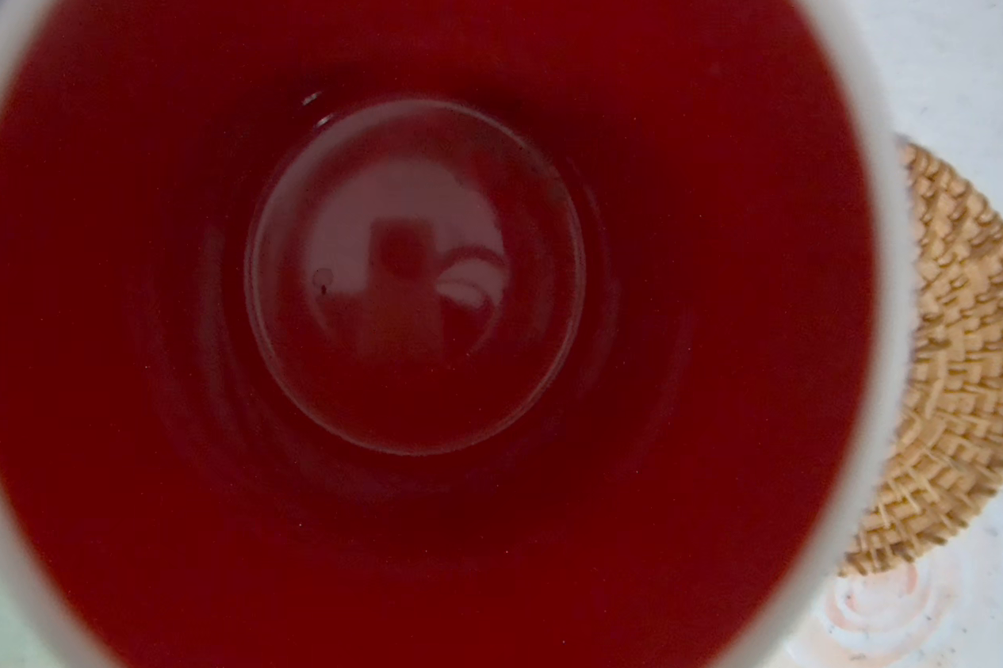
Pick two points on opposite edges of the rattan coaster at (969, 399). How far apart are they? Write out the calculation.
Real size ≈ 8.8 cm
Edge pixels: (928, 548), (981, 195)
Apparent size = √((981 - 928)² + (548 - 195)²) = 357 px
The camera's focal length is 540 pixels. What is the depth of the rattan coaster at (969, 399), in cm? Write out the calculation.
Distance from the camera = focal length × real size / apparent size = 540 × 8.8 / 357 = 13.3 cm
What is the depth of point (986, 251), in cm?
14.2
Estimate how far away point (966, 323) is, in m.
0.142
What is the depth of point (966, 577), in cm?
14.6
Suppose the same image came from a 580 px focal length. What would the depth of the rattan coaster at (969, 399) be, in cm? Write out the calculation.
Distance from the camera = focal length × real size / apparent size = 580 × 8.8 / 357 = 14.3 cm
